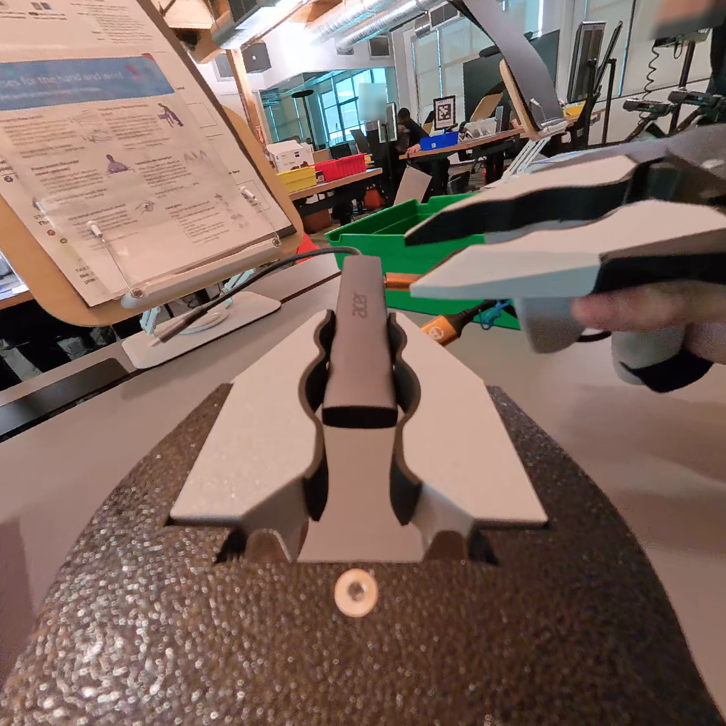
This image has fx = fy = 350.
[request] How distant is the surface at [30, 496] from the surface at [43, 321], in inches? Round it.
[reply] Approximately 62 in.
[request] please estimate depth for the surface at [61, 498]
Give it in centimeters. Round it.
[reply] Approximately 28 cm.
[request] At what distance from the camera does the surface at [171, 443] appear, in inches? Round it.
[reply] Approximately 3 in.
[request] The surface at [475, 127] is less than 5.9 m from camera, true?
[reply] Yes.
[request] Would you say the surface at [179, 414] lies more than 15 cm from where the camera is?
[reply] Yes.
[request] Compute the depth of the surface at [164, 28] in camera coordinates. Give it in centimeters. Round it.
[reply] Approximately 48 cm.
